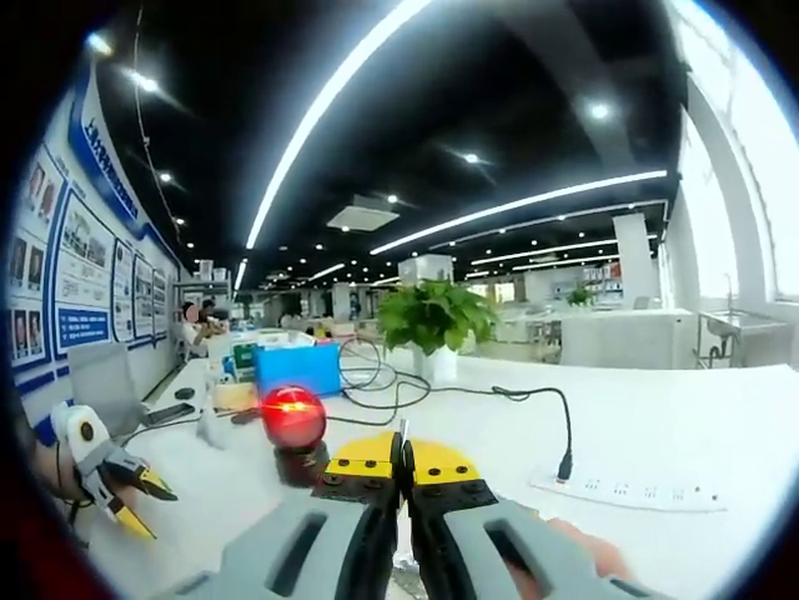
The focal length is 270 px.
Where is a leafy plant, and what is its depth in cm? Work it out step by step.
Location: (433, 315)
Edge pixels: (379, 327), (490, 306)
Span in pixels = sqrt((490 - 379)**2 + (327 - 306)**2) = 113 px
Actual span ~ 32.4 cm
Distance = focal length * actual span / span in pixels = 270 * 32.4 / 113 = 77.4 cm
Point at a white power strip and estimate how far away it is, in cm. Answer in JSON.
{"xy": [606, 490], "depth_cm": 19.6}
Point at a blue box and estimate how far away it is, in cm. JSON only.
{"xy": [308, 368], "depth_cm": 62.6}
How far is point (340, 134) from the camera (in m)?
2.321
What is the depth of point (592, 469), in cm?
24.7
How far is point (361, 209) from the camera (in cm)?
379.9
